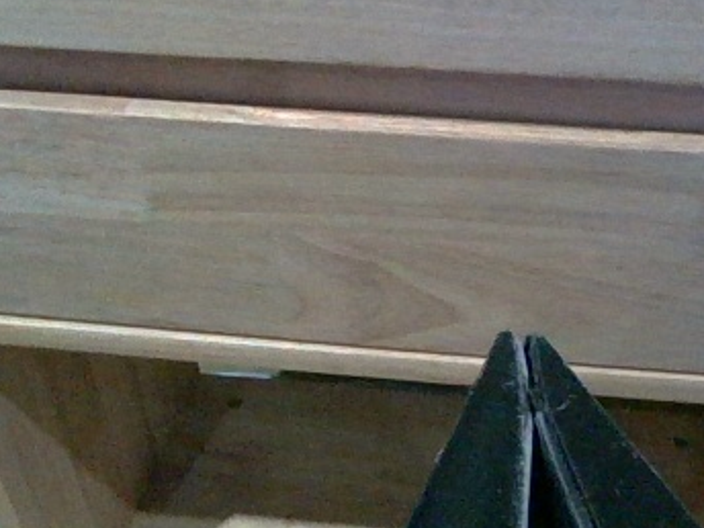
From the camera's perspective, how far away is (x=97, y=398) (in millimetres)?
648

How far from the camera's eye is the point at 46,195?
391 millimetres

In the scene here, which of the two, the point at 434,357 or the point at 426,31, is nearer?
the point at 426,31

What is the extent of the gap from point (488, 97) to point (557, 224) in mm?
65

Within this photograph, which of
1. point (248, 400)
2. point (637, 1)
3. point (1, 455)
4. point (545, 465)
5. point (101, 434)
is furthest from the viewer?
point (248, 400)

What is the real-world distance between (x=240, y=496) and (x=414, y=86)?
53.1 centimetres

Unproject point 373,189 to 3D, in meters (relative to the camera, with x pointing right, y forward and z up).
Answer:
(0.010, 0.355, 0.033)

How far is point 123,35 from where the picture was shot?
33.3 centimetres

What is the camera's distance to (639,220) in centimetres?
34.0

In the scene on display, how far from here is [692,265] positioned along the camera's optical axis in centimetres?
35.0

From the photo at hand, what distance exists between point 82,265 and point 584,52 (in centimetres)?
26.1

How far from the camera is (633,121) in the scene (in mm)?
324

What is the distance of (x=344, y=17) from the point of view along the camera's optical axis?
0.309 m

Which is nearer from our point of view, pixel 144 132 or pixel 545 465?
pixel 545 465

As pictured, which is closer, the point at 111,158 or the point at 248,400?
the point at 111,158

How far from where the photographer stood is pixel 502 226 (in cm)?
35.5

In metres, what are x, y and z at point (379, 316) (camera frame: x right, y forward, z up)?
(0.014, 0.403, -0.025)

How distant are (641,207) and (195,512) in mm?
547

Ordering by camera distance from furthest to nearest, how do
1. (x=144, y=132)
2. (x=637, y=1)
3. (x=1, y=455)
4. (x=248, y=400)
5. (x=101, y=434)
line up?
1. (x=248, y=400)
2. (x=101, y=434)
3. (x=1, y=455)
4. (x=144, y=132)
5. (x=637, y=1)

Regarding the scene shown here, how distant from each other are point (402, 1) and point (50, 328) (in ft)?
0.855

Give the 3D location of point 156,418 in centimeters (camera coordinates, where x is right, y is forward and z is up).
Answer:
(-17.5, 77.9, -13.8)

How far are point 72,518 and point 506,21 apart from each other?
1.663 ft

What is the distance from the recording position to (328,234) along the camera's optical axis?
37.6 centimetres
